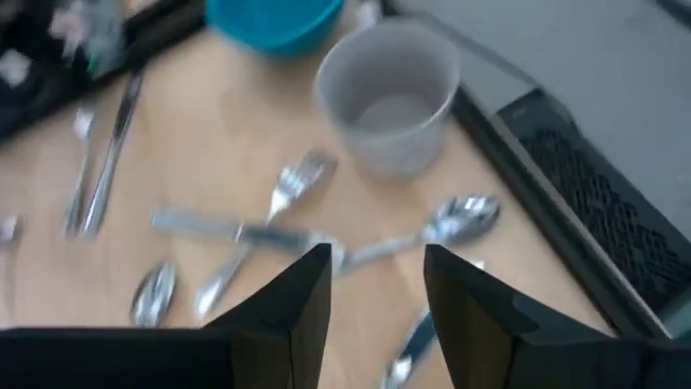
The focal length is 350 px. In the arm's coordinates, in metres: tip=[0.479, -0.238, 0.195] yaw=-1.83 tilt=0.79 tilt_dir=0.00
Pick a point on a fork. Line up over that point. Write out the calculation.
Fork: pixel (293, 178)
Spot straight below the gripper: (419, 310)
Error right in the image ≈ -0.104 m
Error up in the image ≈ 0.116 m
Image right, in the arm's axes = (cos(yaw), sin(yaw)) = (cos(-1.83), sin(-1.83)) = (-0.256, -0.967)
Image up, in the arm's axes = (-sin(yaw), cos(yaw)) = (0.967, -0.256)
Move = error right × image right + error up × image up = -0.104 × (-0.256, -0.967) + 0.116 × (0.967, -0.256) = (0.139, 0.071) m
Goal = tip + move = (0.479, -0.238) + (0.139, 0.071) = (0.618, -0.167) m
Distance to move = √(0.139² + 0.071²) = 0.156 m
Lined up before moving (within 0.02 m)? 0.156 ≥ 0.02, so no
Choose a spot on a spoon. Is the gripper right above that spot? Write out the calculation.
Spoon: pixel (459, 220)
Spot straight below the gripper: (419, 310)
Error right in the image ≈ 0.038 m
Error up in the image ≈ 0.066 m
Image right, in the arm's axes = (cos(yaw), sin(yaw)) = (cos(-1.83), sin(-1.83)) = (-0.256, -0.967)
Image up, in the arm's axes = (-sin(yaw), cos(yaw)) = (0.967, -0.256)
Move = error right × image right + error up × image up = 0.038 × (-0.256, -0.967) + 0.066 × (0.967, -0.256) = (0.054, -0.054) m
Goal = tip + move = (0.479, -0.238) + (0.054, -0.054) = (0.533, -0.292) m
Distance to move = √(0.054² + (-0.054)²) = 0.076 m
Lined up (within 0.02 m)? 0.076 ≥ 0.02, so no
